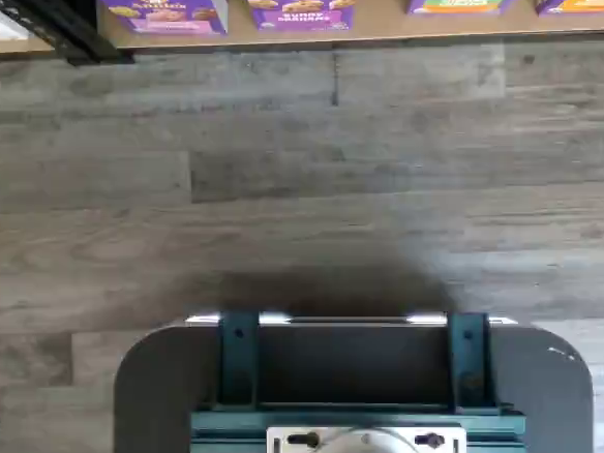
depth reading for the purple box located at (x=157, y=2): 776 mm
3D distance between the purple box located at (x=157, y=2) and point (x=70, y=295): 484 mm
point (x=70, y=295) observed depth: 1000 mm
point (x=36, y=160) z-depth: 1006 mm
